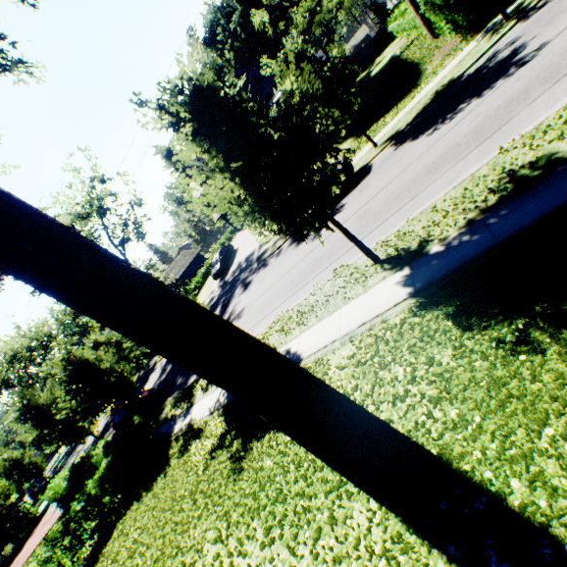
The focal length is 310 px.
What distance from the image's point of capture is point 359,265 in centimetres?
977

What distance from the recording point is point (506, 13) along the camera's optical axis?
13.0 metres

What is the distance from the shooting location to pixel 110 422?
32.4 m

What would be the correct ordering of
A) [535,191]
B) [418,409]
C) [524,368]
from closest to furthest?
[524,368]
[418,409]
[535,191]

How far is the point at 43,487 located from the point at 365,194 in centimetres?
4884

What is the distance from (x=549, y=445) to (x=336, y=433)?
82.4 inches

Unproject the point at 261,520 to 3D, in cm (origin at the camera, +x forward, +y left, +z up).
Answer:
(570, 40, -419)

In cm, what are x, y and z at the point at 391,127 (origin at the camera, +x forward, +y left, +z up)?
(1735, -605, 876)

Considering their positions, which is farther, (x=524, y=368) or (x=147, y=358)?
(x=147, y=358)

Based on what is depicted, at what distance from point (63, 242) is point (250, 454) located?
6872 mm

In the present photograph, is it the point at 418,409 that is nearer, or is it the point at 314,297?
the point at 418,409

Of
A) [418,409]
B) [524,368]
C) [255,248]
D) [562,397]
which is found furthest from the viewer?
[255,248]

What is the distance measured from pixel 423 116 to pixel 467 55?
3685 mm

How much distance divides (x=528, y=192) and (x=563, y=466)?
5028 mm

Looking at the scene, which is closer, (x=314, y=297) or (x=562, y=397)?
(x=562, y=397)

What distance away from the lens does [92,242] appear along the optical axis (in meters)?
2.71

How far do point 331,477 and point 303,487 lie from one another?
24.7 inches

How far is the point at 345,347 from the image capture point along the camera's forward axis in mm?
7704

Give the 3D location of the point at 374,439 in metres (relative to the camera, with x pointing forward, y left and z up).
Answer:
(3.49, -0.99, -1.70)

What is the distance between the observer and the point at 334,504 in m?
4.70

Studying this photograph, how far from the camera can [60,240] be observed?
251 centimetres

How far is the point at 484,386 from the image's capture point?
13.7ft

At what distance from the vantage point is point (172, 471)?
430 inches
